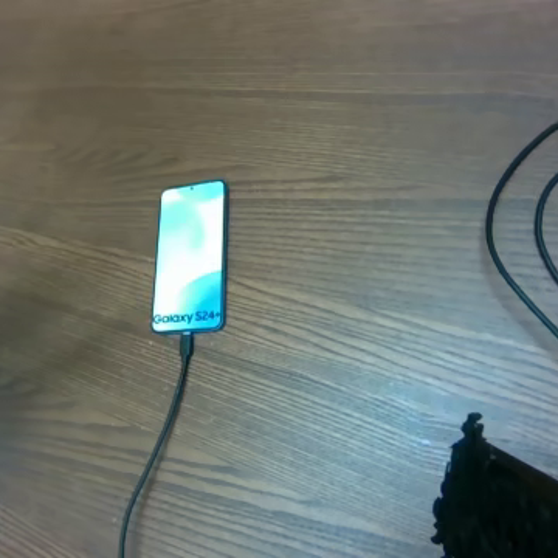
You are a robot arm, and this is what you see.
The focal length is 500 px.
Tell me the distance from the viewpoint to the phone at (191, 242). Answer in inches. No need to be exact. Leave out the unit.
20
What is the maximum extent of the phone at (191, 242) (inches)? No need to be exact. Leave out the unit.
6
